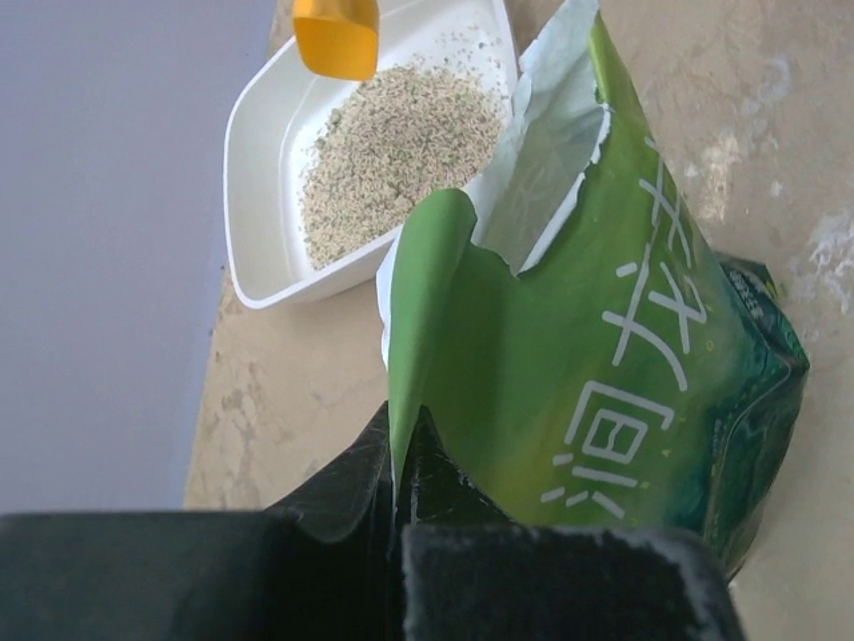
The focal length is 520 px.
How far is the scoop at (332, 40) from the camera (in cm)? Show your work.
Physical size ≈ 5.5 cm
Edge pixels: (296, 40), (378, 40)
Size in the image = 378 - 296 = 82 px
Distance from the camera = focal length · physical size / size in the image = 520 · 5.5 / 82 = 34.9 cm
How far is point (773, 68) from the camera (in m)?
0.336
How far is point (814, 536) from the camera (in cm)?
29.1
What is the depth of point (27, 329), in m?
0.572
